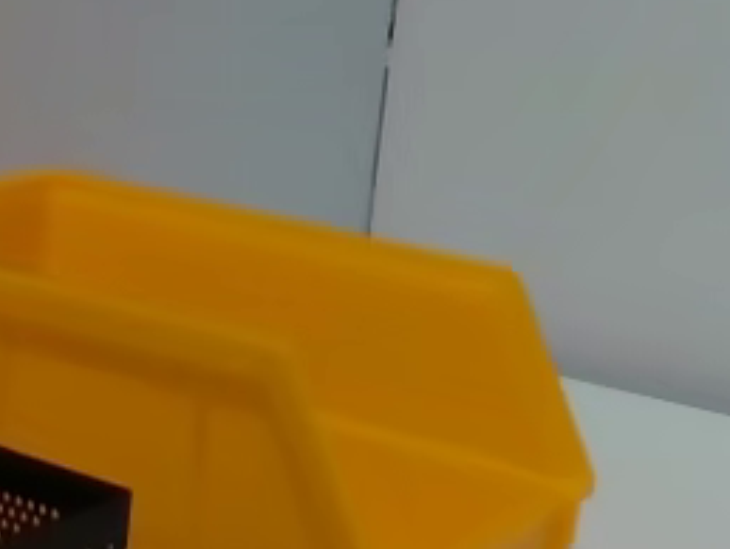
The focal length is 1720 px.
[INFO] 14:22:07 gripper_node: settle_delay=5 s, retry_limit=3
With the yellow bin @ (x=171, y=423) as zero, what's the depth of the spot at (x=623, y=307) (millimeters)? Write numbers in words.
Four hundred sixty-one millimetres
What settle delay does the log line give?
5 s
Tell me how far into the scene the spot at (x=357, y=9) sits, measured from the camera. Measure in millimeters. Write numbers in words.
Eight hundred ninety-six millimetres
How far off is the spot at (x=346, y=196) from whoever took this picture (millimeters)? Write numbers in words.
Nine hundred twenty-eight millimetres
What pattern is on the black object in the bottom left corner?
rows of small holes
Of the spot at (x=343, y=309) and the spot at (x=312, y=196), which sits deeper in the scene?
The spot at (x=312, y=196)
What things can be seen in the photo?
There is a yellow plastic bin, part of a black object with small holes, a white surface, and pale grey panels behind.
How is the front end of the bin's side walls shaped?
The top edge of each side wall runs straight and then slopes down steeply toward the front.
